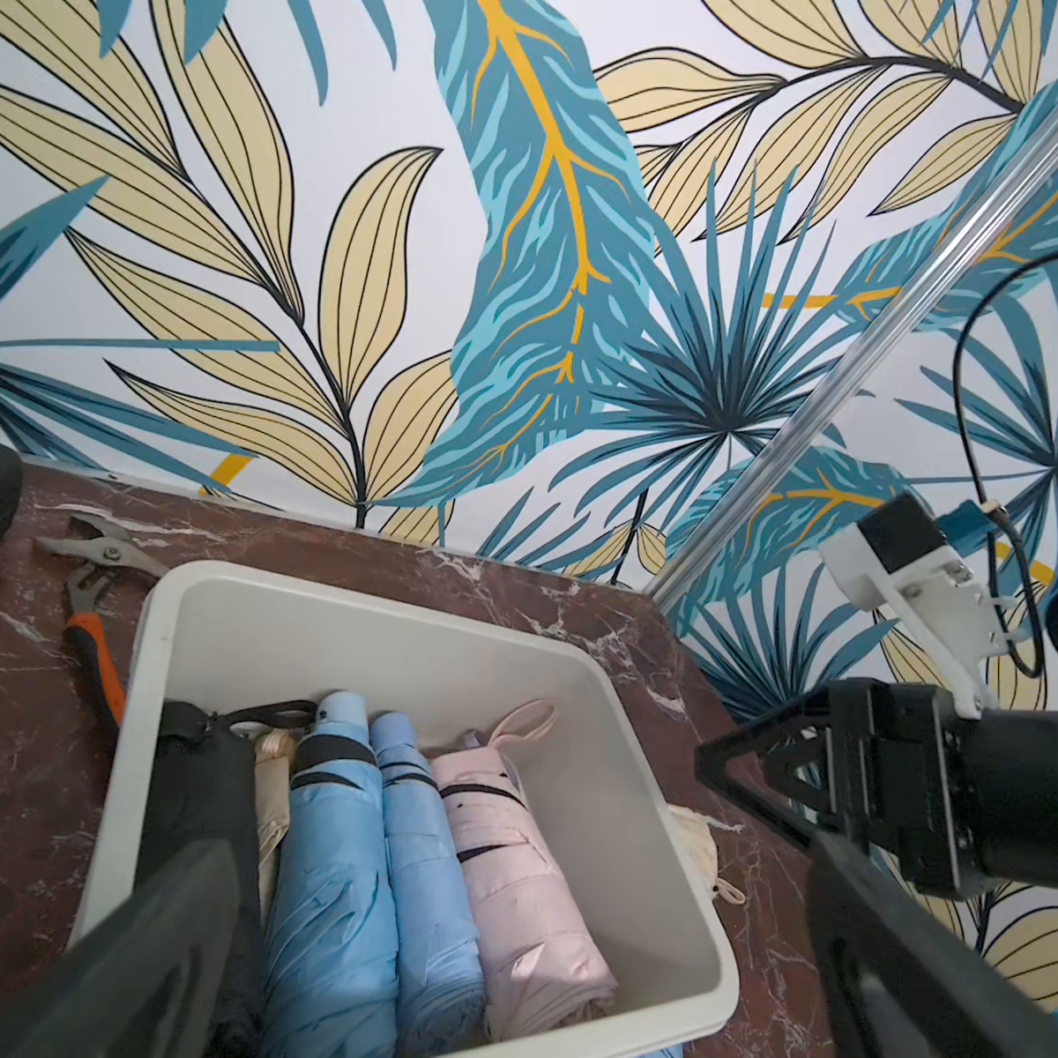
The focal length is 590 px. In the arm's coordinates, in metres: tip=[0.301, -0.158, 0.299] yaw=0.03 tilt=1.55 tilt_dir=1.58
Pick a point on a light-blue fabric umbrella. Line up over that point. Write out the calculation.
Light-blue fabric umbrella: pixel (330, 1016)
Where the gripper would land: below the picture
Error right in the picture ≈ 0.045 m
Error up in the picture ≈ 0.066 m
Picture right, in the arm's axes = (cos(yaw), sin(yaw)) = (cos(0.03), sin(0.03)) = (1.000, 0.030)
Picture up, in the arm's axes = (-sin(yaw), cos(yaw)) = (-0.030, 1.000)
Move = error right · picture right + error up · picture up = 0.045 · (1.000, 0.030) + 0.066 · (-0.030, 1.000) = (0.043, 0.067) m
Target = tip + move = (0.301, -0.158) + (0.043, 0.067) = (0.344, -0.091) m
Length of the move = √(0.043² + 0.067²) = 0.080 m
Lined up before moving (within 0.02 m)? 0.080 ≥ 0.02, so no
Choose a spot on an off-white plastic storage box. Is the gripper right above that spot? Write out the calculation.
Off-white plastic storage box: pixel (247, 637)
Where the gripper would land: below the picture
Error right in the picture ≈ -0.056 m
Error up in the picture ≈ 0.196 m
Picture right, in the arm's axes = (cos(yaw), sin(yaw)) = (cos(0.03), sin(0.03)) = (1.000, 0.030)
Picture up, in the arm's axes = (-sin(yaw), cos(yaw)) = (-0.030, 1.000)
Move = error right · picture right + error up · picture up = -0.056 · (1.000, 0.030) + 0.196 · (-0.030, 1.000) = (-0.062, 0.194) m
Target = tip + move = (0.301, -0.158) + (-0.062, 0.194) = (0.239, 0.036) m
Length of the move = √((-0.062)² + 0.194²) = 0.204 m
Lined up (within 0.02 m)? 0.204 ≥ 0.02, so no
